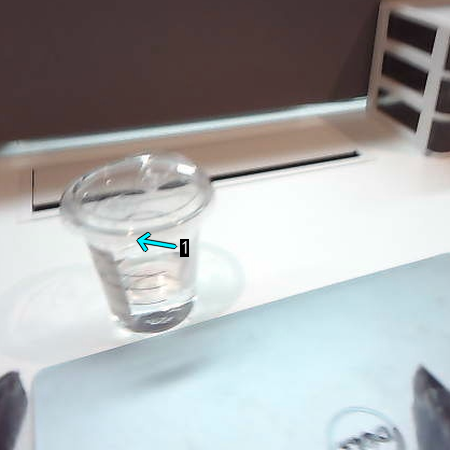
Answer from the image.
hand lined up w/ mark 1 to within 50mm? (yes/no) no
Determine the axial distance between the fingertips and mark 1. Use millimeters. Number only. 174
